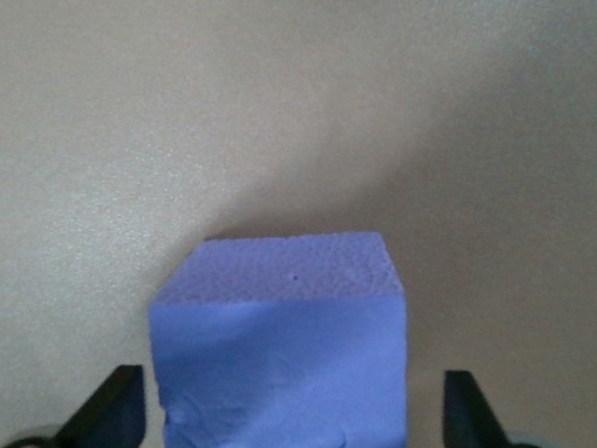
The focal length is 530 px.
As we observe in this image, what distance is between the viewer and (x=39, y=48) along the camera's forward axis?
17.0 cm

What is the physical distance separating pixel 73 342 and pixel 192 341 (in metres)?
0.09

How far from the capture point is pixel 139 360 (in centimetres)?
19.2

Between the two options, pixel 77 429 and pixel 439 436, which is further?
pixel 439 436

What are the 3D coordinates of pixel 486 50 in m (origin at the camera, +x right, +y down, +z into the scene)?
(0.060, -0.055, 0.163)

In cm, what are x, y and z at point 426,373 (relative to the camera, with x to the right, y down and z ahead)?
(4.5, 5.2, 18.8)

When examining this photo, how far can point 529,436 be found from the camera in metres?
0.19

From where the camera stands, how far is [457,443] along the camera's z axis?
13.6cm

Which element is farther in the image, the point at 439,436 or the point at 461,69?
the point at 439,436

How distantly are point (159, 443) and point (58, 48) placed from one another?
0.460 feet

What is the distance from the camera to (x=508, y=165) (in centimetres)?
17.1

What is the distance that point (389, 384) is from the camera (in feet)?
0.41

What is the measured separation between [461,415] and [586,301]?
7.9 cm

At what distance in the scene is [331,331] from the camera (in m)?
0.12

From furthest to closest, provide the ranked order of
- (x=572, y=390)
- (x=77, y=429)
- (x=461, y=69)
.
1. (x=572, y=390)
2. (x=461, y=69)
3. (x=77, y=429)

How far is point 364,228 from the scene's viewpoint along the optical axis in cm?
17.8

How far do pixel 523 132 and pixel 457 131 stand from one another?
0.02 metres

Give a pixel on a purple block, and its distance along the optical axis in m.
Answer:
(282,397), 0.127 m
